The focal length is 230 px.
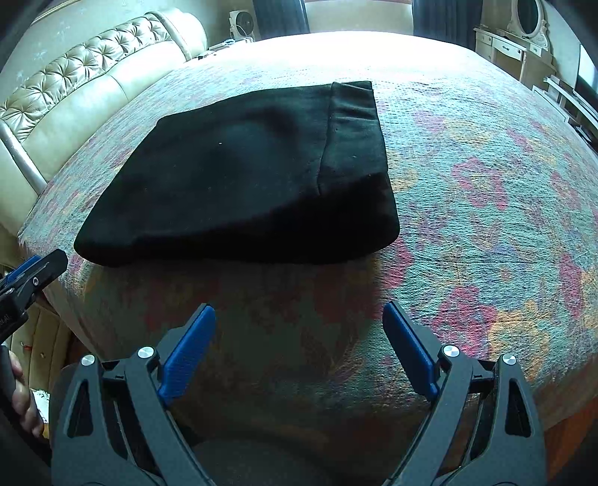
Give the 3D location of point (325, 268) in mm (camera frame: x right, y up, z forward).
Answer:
(20, -19, 161)

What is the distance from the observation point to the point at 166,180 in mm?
182

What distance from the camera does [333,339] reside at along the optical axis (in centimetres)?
13.3

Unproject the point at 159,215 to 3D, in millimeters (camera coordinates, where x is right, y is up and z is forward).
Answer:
(-111, 22, 160)

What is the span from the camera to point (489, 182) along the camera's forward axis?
0.178 metres

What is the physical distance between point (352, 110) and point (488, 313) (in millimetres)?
202

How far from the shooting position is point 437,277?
0.463 feet

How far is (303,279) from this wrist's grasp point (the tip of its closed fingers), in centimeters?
3.2

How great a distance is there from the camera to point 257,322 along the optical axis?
0.147m

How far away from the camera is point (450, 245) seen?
0.152m

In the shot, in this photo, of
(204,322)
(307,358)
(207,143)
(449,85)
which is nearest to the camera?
(204,322)

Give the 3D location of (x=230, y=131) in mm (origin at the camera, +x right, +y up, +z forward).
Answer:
(-67, 109, 200)

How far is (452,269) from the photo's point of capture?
142 millimetres

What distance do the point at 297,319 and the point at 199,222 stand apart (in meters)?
0.092

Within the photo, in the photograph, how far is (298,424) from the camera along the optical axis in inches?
4.18

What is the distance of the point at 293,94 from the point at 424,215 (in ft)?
0.604

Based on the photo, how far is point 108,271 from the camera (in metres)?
0.193

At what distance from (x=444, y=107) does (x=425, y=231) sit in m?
0.283

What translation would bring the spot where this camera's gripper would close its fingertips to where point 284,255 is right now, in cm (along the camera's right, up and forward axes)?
(-1.0, 2.8, 2.7)

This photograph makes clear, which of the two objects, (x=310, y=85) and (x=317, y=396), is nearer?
(x=317, y=396)

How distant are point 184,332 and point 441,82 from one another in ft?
2.007

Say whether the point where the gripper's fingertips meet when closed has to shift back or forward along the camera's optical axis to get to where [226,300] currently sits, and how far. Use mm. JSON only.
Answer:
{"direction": "forward", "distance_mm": 29}

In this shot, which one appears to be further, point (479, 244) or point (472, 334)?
point (479, 244)

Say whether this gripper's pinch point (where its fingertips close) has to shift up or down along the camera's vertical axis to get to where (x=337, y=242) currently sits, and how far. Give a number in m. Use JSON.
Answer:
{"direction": "up", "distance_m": 0.036}

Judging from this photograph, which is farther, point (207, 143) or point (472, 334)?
point (207, 143)

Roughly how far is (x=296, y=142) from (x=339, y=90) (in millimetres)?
93

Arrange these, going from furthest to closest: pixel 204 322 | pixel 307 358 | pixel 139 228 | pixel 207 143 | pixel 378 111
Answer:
1. pixel 378 111
2. pixel 207 143
3. pixel 139 228
4. pixel 307 358
5. pixel 204 322
